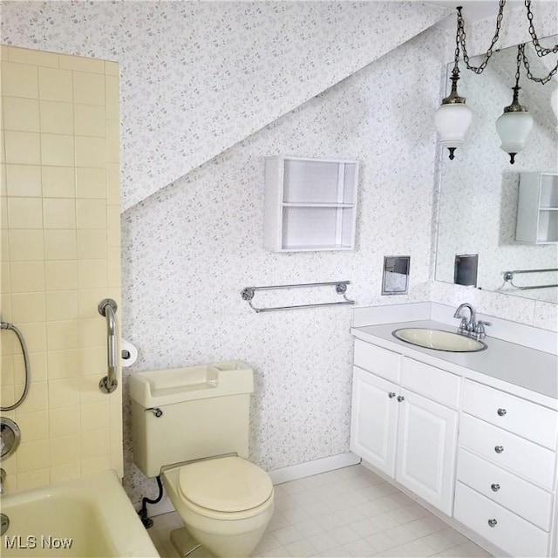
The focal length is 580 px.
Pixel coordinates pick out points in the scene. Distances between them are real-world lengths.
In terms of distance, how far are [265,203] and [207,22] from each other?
848mm

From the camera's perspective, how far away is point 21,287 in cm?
202

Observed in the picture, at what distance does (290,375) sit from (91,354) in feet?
3.82

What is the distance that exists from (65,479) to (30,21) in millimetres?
1660

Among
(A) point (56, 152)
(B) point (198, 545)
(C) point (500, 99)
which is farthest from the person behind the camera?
(C) point (500, 99)

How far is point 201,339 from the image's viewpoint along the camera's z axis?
2748mm

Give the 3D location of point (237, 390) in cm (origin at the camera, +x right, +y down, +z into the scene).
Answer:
(-19, 50, 261)

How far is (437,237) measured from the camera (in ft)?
10.9

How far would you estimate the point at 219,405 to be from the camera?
8.46 ft

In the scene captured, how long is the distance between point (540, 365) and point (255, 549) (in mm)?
1456

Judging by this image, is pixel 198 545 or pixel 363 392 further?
pixel 363 392

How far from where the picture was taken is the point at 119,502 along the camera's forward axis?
201 centimetres

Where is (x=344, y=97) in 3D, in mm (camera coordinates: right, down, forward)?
(334, -923, 2938)

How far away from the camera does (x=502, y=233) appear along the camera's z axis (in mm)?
2936

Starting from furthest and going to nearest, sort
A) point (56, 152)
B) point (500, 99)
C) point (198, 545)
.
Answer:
point (500, 99) → point (198, 545) → point (56, 152)

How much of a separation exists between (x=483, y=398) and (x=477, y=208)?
44.1 inches

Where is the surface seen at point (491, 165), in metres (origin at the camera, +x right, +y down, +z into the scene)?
(1.08, -0.58, 2.96)

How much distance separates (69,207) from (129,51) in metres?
0.65

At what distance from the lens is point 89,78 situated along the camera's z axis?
207 cm

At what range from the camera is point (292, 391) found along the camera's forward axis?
3.04m

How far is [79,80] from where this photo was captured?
6.72 ft

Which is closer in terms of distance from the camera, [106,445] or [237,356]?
[106,445]

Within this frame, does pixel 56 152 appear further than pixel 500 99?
No
